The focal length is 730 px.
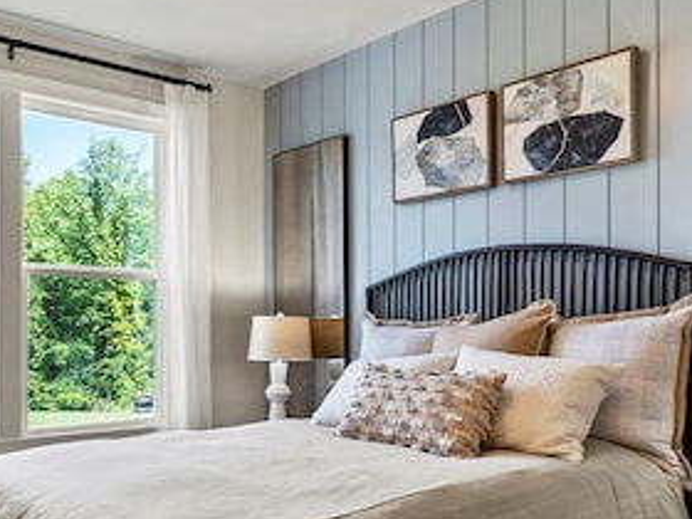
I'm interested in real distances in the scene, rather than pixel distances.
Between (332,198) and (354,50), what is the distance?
2.74ft

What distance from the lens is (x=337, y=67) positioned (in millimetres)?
4420

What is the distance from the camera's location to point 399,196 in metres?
3.94

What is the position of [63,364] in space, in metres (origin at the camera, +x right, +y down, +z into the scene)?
(-1.59, 0.59, 3.89)

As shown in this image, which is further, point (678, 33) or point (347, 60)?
point (347, 60)

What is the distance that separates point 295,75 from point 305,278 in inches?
50.2

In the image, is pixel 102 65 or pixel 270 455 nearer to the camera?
pixel 270 455

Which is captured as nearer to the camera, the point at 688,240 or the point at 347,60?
the point at 688,240

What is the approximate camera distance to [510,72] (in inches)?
139

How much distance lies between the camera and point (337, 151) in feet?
14.2

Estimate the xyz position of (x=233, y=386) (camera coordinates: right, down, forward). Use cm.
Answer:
(-74, 83, 459)

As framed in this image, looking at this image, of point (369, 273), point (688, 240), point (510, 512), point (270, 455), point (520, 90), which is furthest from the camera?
point (369, 273)

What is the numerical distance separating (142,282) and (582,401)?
272cm

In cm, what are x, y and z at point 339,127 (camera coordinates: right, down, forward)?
(-6, -75, 437)

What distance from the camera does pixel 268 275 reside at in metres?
4.78

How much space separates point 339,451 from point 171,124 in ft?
8.45

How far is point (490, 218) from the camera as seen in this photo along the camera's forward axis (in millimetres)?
3554

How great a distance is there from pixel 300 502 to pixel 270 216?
315 centimetres

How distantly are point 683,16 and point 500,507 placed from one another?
2.07 metres

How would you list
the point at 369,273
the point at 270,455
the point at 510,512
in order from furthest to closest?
the point at 369,273, the point at 270,455, the point at 510,512

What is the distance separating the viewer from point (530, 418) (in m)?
2.50

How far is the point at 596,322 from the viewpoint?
291cm

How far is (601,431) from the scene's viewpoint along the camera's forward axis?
271cm
